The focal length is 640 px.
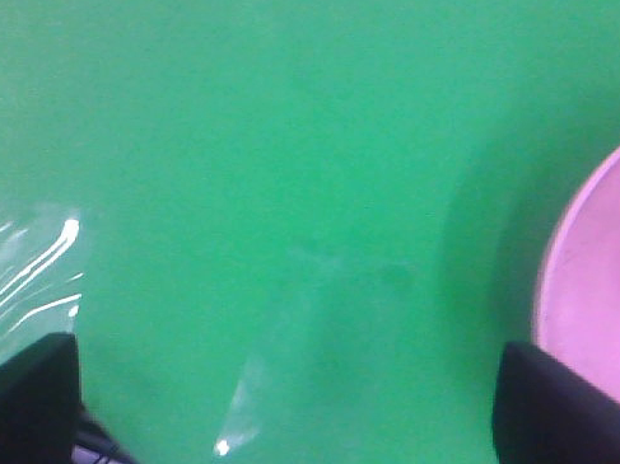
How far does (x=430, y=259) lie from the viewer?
0.924 ft

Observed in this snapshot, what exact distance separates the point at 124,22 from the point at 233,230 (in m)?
0.109

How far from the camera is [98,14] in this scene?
29.0 centimetres

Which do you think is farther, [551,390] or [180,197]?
[180,197]

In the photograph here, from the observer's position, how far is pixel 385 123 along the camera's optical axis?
0.934 ft

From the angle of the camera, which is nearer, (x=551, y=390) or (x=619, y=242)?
(x=551, y=390)

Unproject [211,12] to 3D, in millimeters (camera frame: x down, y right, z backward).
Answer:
(-101, -45, -289)

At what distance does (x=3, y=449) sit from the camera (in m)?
0.083

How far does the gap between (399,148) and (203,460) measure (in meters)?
0.163

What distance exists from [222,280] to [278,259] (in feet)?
0.088

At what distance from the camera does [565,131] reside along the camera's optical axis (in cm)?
28.4

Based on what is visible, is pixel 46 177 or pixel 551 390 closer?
pixel 551 390

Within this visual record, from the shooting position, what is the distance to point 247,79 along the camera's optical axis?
28.7cm

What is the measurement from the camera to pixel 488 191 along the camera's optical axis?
0.282 meters

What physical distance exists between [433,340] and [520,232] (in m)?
0.061

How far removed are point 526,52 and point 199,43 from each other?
0.480ft

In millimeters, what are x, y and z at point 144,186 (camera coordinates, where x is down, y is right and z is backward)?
(-21, -75, -286)

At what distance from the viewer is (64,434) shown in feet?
0.329

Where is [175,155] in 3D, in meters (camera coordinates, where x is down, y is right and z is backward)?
(-0.035, -0.061, -0.286)

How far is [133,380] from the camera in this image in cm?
28.5

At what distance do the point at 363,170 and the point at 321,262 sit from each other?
1.77 inches
